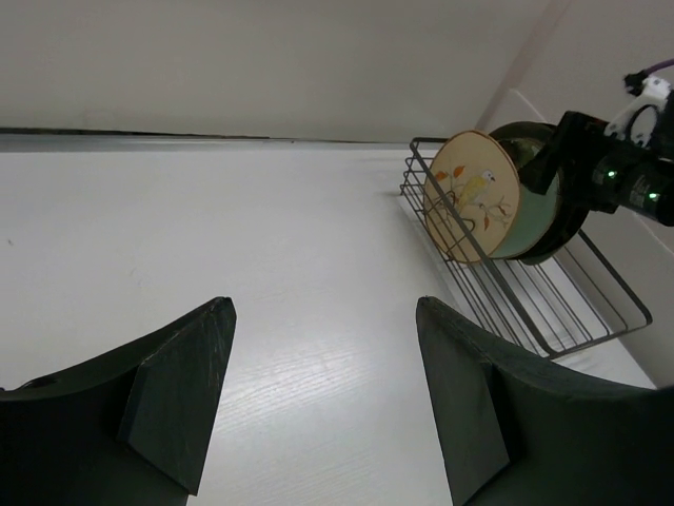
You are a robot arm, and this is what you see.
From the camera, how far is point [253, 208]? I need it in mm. Approx. 616 mm.
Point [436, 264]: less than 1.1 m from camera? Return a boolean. True
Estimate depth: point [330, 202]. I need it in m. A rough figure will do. Approx. 0.68 m.
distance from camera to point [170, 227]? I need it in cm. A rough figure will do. Approx. 54 cm.
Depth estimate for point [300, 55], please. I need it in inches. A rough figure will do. Approx. 25 in.
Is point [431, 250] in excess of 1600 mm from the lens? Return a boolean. False
